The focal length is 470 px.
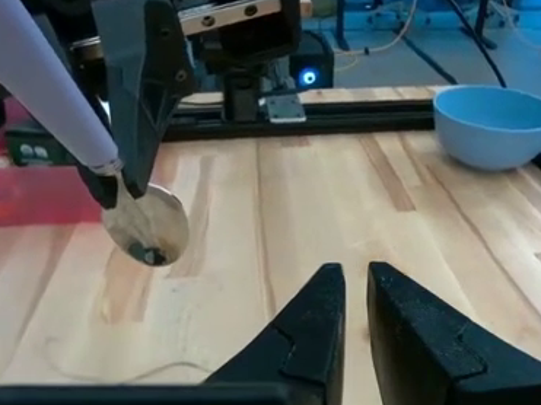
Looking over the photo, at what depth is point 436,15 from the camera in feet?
14.681

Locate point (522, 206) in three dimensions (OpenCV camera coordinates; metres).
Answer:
(0.275, 0.004, 0.494)

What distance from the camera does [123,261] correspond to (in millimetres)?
445

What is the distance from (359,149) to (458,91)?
151 mm

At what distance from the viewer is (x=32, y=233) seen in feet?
1.606

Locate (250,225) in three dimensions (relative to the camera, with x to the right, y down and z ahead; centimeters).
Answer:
(-1.9, 2.3, 48.6)

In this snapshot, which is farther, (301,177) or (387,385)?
(301,177)

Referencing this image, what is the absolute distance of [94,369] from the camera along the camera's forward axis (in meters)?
0.344

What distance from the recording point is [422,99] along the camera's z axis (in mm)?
726

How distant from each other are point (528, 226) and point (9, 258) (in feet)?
1.644

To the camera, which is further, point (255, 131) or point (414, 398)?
point (255, 131)

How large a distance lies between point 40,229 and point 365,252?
0.321 m

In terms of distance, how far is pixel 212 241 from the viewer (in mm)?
465

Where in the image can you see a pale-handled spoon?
[32, 72]

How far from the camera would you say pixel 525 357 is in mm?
62

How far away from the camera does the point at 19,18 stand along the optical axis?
0.106 m

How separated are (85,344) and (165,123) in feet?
0.730

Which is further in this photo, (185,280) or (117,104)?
(185,280)
